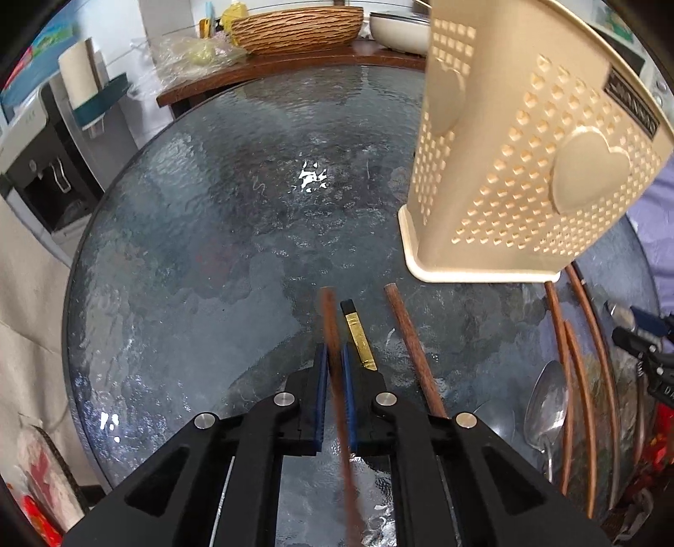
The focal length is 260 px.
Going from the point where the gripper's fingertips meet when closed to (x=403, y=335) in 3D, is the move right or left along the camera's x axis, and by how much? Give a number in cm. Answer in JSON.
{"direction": "right", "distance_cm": 3.6}

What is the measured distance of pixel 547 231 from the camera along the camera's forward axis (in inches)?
3.99

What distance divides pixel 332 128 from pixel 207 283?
20.6 cm

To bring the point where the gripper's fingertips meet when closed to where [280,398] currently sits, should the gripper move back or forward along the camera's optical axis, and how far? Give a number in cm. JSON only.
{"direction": "back", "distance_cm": 5.7}

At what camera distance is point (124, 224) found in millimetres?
186

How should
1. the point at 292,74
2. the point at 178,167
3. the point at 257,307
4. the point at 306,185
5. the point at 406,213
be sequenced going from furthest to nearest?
the point at 292,74
the point at 178,167
the point at 306,185
the point at 406,213
the point at 257,307

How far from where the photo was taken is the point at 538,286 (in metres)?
0.150

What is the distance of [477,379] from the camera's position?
0.404ft

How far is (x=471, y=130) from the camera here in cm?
6.6

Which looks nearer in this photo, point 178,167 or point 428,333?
point 428,333

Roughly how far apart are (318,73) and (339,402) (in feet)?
1.699

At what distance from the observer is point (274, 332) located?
13.9 centimetres

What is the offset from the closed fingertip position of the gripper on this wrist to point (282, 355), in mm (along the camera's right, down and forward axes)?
(-29, 4, 2)

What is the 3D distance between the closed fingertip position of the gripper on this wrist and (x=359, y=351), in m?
0.012

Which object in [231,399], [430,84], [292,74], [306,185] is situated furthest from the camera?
[292,74]

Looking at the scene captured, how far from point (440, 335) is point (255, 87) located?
46.7 centimetres

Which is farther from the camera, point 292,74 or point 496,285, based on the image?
point 292,74

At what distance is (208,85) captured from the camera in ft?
1.475

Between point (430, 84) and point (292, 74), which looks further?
point (292, 74)

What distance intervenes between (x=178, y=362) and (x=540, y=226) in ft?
0.702

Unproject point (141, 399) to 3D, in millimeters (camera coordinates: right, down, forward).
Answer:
(-122, 73, 115)

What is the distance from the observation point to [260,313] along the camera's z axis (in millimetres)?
144

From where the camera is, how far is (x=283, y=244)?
16.7 cm

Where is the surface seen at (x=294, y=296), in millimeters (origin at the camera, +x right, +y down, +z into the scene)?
(-24, 8, 149)

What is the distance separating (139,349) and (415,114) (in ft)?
1.229

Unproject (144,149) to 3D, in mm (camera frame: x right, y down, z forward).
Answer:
(-277, -194, 258)

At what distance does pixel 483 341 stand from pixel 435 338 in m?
0.032
